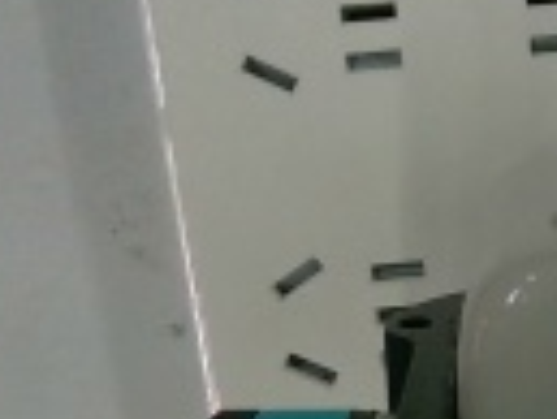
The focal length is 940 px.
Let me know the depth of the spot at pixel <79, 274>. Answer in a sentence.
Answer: Relative to the camera, the spot at pixel <79, 274> sits at a depth of 17.3 cm.
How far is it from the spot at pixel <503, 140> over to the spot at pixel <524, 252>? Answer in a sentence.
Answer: The real-world distance between the spot at pixel <503, 140> and the spot at pixel <524, 252> is approximately 5.5 cm.
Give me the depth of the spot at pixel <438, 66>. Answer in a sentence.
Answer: The distance between the lens and the spot at pixel <438, 66> is 13.0 cm.
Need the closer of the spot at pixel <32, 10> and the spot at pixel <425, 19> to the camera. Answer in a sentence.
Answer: In the comparison between the spot at pixel <32, 10> and the spot at pixel <425, 19>, the closer to the camera is the spot at pixel <425, 19>.
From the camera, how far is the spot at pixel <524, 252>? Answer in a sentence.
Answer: Looking through the camera, the spot at pixel <524, 252> is about 7.6 cm away.
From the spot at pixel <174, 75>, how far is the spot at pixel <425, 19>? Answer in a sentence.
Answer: Measured point to point, the spot at pixel <174, 75> and the spot at pixel <425, 19> are 3.5 cm apart.
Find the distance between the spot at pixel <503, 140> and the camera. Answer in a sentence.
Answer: The z-distance from the camera to the spot at pixel <503, 140> is 12.9 cm.
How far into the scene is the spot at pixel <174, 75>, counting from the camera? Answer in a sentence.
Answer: The scene depth at the spot at pixel <174, 75> is 13.7 cm.
